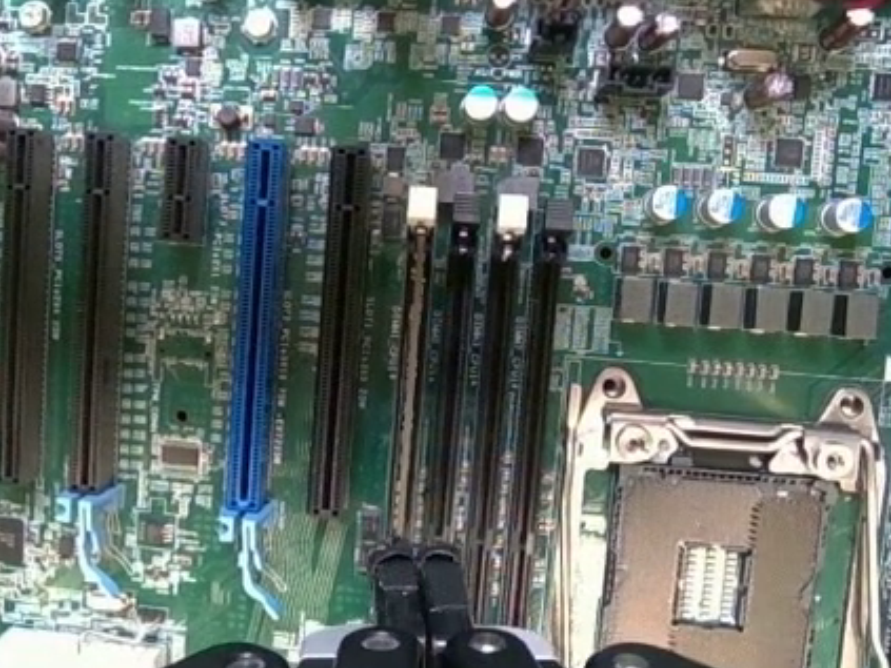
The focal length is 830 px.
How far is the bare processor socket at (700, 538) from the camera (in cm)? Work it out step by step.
Physical size ≈ 7.4 cm
Edges: (563, 527), (875, 554)
Size in the image = √((875 − 563)² + (554 − 527)²) = 313 px
Distance = focal length × physical size ÷ size in the image = 830 × 7.4 ÷ 313 = 19.6 cm
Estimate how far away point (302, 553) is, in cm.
21.3
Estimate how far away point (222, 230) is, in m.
0.210
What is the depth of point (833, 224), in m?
0.191
